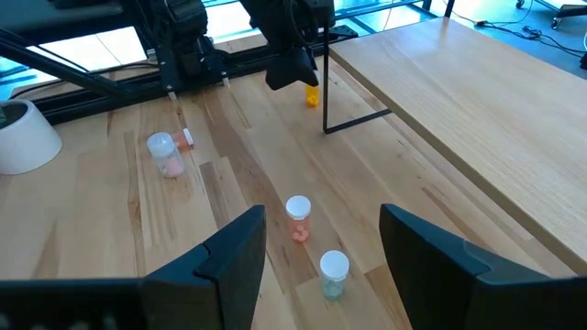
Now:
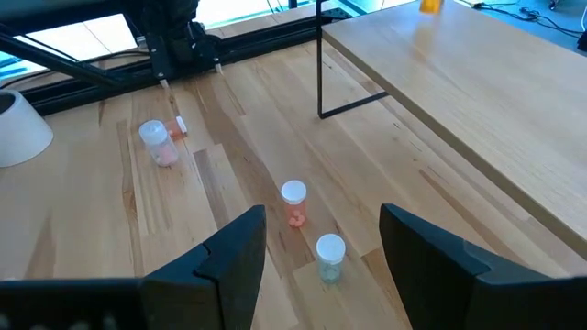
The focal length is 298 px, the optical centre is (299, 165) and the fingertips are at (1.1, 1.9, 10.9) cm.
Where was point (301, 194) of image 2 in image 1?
[306, 209]
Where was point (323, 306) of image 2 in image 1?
[325, 323]
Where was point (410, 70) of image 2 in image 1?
[414, 89]
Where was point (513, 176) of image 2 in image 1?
[515, 198]
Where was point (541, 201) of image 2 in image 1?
[542, 222]
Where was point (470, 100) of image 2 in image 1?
[474, 121]
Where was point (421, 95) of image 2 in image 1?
[424, 114]
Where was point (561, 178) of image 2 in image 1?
[564, 201]
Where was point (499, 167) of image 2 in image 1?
[501, 187]
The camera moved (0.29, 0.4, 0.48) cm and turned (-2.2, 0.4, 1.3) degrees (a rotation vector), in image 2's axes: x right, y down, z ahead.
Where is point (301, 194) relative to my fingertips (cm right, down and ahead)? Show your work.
Match in image 1: (306, 209)
Lens distortion: small
With the camera's turn undone = (306, 209) rotated by (2.2, -0.4, -1.3) degrees = (305, 197)
Parallax in x = 305 - 301 = 4 px, too small to triangulate
Depth ≈ 31.0 cm
Right of the camera = (x - centre x) · depth / focal length = (301 - 299) · 31.0 / 298 = 0.2 cm
Down from the camera = (y - centre y) · depth / focal length = (194 - 165) · 31.0 / 298 = 3.0 cm
From the fingertips = (right, down, depth) - fingertips = (0.2, 3.0, 31.0) - (1.1, 1.9, 10.9) = (-0.9, 1.1, 20.1) cm
Would closing now pinch that exact spot? no
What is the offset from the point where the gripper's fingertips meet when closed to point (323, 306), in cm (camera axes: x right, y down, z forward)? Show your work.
Match in image 1: (325, 323)
Lens distortion: small
With the camera's turn undone = (325, 323) rotated by (2.2, -0.4, -1.3) degrees = (326, 308)
Parallax in x = 326 - 323 = 3 px, too small to triangulate
Depth ≈ 29.3 cm
Right of the camera = (x - centre x) · depth / focal length = (323 - 299) · 29.3 / 298 = 2.4 cm
Down from the camera = (y - centre y) · depth / focal length = (306 - 165) · 29.3 / 298 = 13.9 cm
From the fingertips = (right, down, depth) - fingertips = (2.4, 13.9, 29.3) - (1.1, 1.9, 10.9) = (1.3, 12.0, 18.4) cm
Would closing now pinch that exact spot? no
